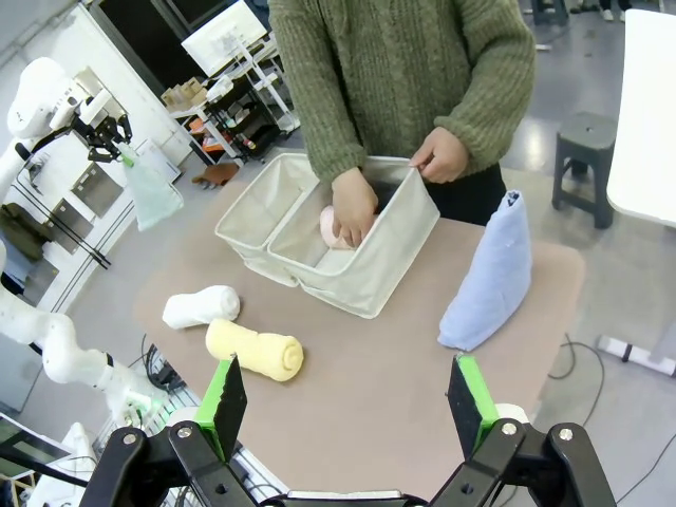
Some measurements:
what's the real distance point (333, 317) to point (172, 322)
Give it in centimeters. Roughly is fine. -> 45 cm
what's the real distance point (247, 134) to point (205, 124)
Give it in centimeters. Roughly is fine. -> 41 cm
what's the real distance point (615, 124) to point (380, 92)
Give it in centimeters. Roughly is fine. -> 132 cm
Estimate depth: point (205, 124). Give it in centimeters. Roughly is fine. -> 320 cm
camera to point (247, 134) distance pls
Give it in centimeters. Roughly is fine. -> 335 cm
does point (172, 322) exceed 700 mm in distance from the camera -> yes
